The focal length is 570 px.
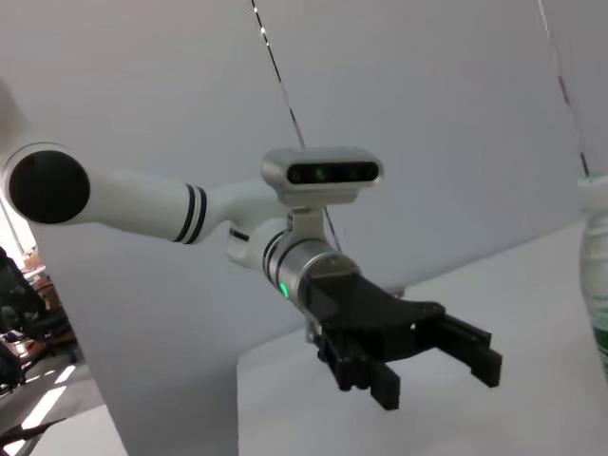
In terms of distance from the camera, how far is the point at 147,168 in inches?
31.77

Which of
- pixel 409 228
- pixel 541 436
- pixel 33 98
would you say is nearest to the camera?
pixel 541 436

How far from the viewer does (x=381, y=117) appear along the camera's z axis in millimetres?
857

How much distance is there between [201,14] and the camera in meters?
0.787

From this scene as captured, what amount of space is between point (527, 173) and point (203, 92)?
0.507 metres

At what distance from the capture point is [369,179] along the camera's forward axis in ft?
1.555

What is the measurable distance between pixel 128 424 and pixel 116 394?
0.049 meters

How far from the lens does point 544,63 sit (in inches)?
34.34

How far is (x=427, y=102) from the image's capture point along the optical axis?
33.92 inches

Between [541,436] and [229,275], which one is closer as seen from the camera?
[541,436]

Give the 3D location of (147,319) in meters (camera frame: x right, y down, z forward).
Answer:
(-0.235, 0.131, 0.835)

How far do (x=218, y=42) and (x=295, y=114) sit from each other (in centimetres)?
14.6

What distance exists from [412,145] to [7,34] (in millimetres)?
573

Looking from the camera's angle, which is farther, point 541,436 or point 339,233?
point 339,233

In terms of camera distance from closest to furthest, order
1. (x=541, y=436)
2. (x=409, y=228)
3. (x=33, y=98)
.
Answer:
(x=541, y=436) < (x=33, y=98) < (x=409, y=228)

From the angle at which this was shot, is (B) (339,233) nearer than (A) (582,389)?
No

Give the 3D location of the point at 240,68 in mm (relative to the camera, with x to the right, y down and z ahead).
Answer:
(-98, -226, 812)

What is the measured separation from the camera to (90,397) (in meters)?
2.887

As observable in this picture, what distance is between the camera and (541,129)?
89.1 centimetres

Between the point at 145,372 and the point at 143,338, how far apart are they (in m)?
0.051

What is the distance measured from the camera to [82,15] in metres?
0.757

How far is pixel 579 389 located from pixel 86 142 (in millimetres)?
656

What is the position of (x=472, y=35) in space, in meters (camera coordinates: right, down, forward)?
(0.238, -0.285, 0.852)
